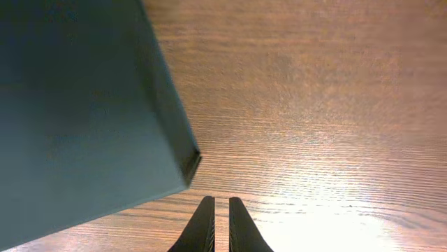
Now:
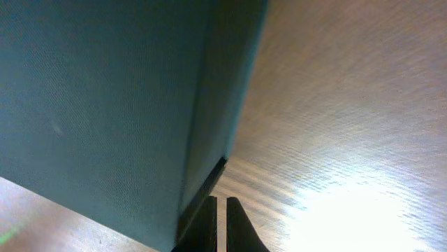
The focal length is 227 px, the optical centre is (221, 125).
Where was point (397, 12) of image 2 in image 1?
[204, 75]
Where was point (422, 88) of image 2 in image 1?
[232, 107]
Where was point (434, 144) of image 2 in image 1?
[252, 135]
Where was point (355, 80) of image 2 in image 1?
[200, 112]
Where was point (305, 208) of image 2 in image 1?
hidden
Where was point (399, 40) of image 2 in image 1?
[211, 87]
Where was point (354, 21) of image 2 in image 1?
[186, 83]
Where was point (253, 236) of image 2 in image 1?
on the gripper
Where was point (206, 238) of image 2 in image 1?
on the gripper
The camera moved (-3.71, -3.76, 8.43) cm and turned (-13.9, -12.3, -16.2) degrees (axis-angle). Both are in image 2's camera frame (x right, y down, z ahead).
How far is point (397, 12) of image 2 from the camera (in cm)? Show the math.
Match in image 1: (204, 75)
Lens distortion: small
Corrected for the turn = (204, 75) rotated by (13.9, 12.3, 16.2) degrees = (278, 16)
Disparity in x = 278 - 397 = -119 px
Pixels from centre = 278 - 221 = 57 px
Depth = (focal length * move right - pixels from centre * move ahead) / disparity = (227 * (-3.71) - 57 * 8.43) / (-119) = (-842.17 - 480.51) / (-119) = -1322.68 / (-119) = 11.1 cm
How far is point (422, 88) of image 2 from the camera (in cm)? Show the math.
Match in image 1: (232, 107)
Lens distortion: small
Corrected for the turn = (232, 107) rotated by (13.9, 12.3, 16.2) degrees = (297, 60)
Disparity in x = 297 - 422 = -125 px
Pixels from centre = 297 - 221 = 76 px
Depth = (focal length * move right - pixels from centre * move ahead) / disparity = (227 * (-3.71) - 76 * 8.43) / (-125) = (-842.17 - 640.68) / (-125) = -1482.85 / (-125) = 11.9 cm
